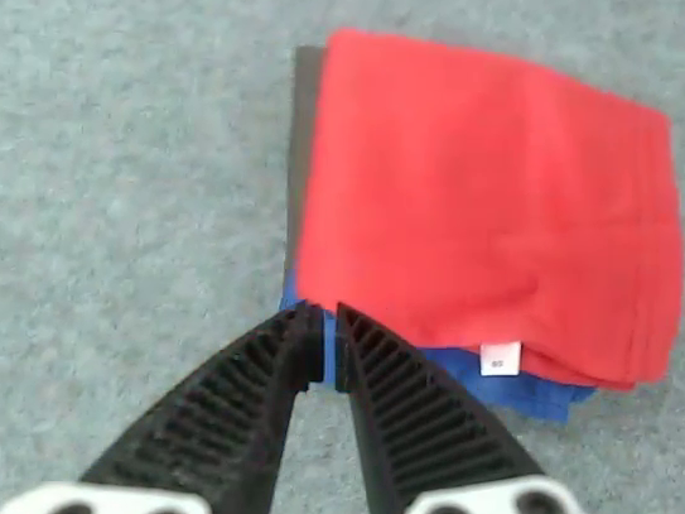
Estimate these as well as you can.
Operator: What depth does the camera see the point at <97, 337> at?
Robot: 12 inches
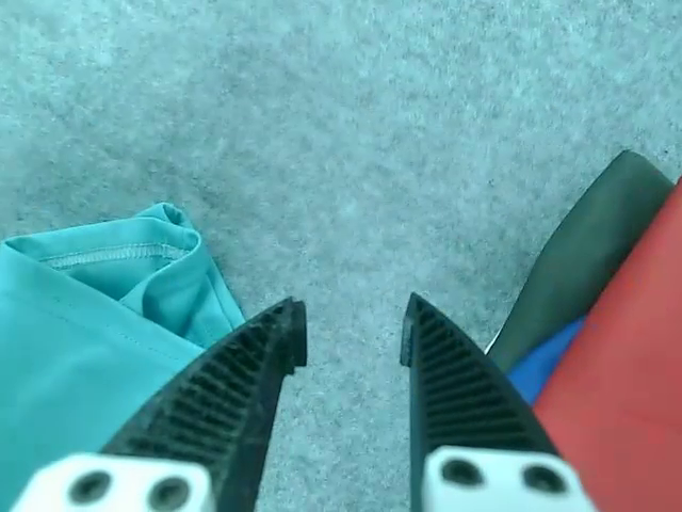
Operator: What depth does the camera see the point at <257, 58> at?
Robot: 10 inches
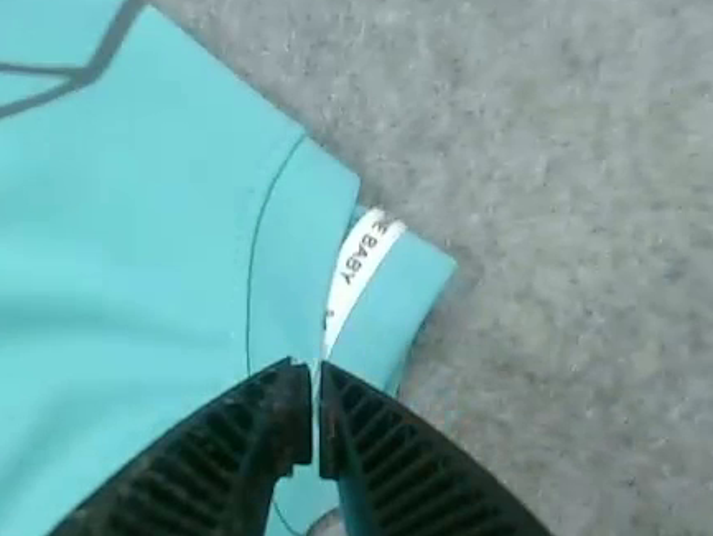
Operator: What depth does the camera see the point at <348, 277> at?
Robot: 8 inches
